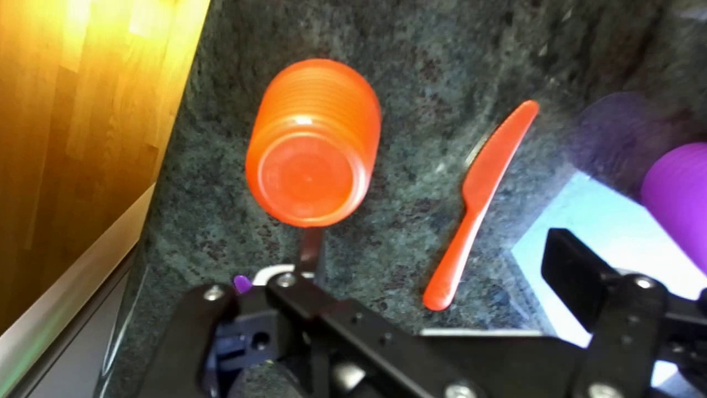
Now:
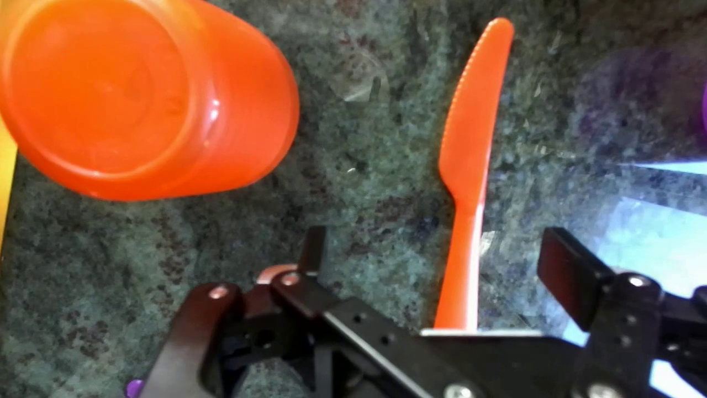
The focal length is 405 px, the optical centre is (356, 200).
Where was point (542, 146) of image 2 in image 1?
[533, 184]
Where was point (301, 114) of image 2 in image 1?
[380, 138]
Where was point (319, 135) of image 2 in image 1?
[389, 152]
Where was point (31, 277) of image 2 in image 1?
[181, 207]
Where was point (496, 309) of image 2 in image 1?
[474, 272]
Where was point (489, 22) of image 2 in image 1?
[523, 102]
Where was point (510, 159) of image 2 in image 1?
[510, 188]
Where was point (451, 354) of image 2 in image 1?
on the gripper
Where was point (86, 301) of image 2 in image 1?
[215, 226]
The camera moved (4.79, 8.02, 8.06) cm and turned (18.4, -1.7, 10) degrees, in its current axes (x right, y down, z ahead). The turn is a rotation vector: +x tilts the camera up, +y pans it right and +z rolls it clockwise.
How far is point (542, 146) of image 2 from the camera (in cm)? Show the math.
Same point in image 1: (533, 184)
Lens distortion: small
With the camera's turn undone = (533, 184) rotated by (-18.4, 1.7, -10) degrees = (559, 283)
Disparity in y = 283 - 146 = 137 px
Pixels from centre = 283 - 200 = 83 px
Depth = (focal length * move down - pixels from centre * move ahead) / disparity = (405 * 8.02 - 83 * 8.06) / 137 = (3248.1 - 668.98) / 137 = 2579.12 / 137 = 18.8 cm
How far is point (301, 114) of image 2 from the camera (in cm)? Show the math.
Same point in image 1: (380, 138)
Lens distortion: small
With the camera's turn undone = (380, 138) rotated by (-18.4, 1.7, -10) degrees = (392, 264)
Disparity in y = 264 - 114 = 150 px
Pixels from centre = 264 - 200 = 64 px
Depth = (focal length * move down - pixels from centre * move ahead) / disparity = (405 * 8.02 - 64 * 8.06) / 150 = (3248.1 - 515.84) / 150 = 2732.26 / 150 = 18.2 cm
